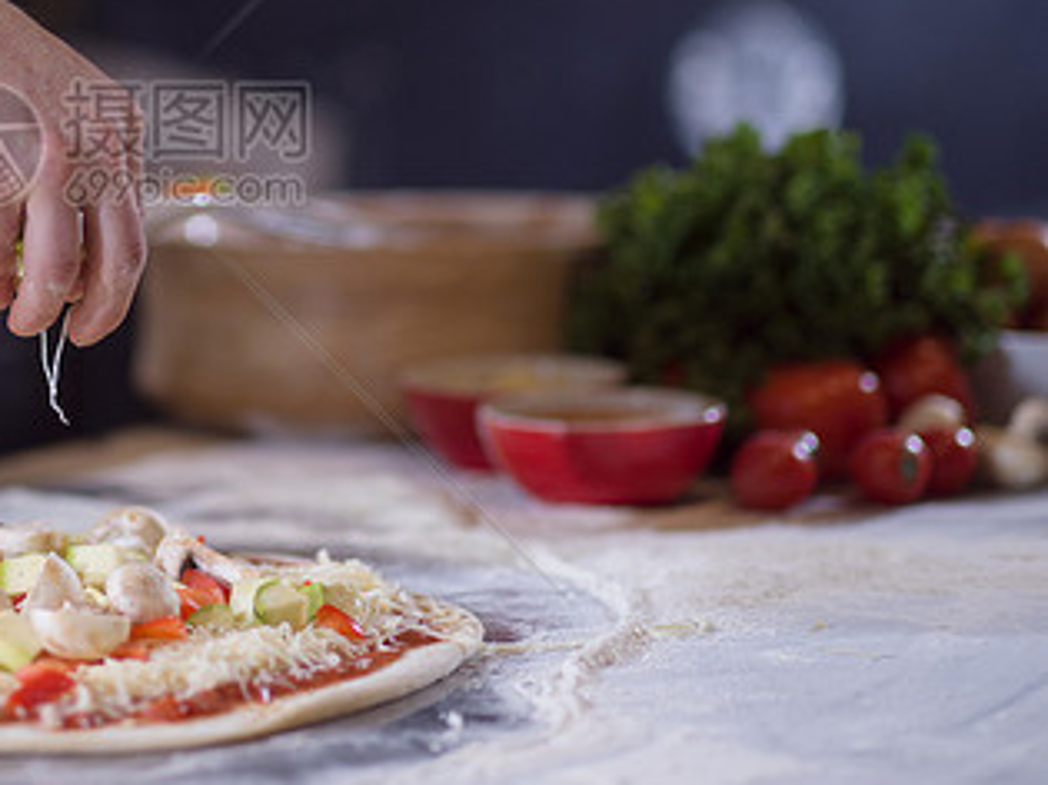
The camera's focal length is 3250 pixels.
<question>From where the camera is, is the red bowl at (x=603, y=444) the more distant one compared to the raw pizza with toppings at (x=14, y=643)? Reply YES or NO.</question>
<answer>YES</answer>
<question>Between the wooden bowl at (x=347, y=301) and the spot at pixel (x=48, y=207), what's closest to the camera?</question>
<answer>the spot at pixel (x=48, y=207)</answer>
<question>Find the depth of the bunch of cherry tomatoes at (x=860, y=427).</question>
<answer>roughly 1.68 meters</answer>
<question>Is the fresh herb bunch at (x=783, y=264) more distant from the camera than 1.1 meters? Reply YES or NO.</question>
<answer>YES</answer>
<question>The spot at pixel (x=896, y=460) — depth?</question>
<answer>roughly 1.63 meters</answer>
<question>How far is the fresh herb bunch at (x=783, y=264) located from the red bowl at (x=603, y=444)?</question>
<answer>roughly 0.20 meters</answer>
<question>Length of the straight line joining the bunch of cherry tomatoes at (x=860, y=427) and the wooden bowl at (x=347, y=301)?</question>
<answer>roughly 0.29 meters</answer>
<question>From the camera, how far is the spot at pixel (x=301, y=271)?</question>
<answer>roughly 1.81 meters</answer>
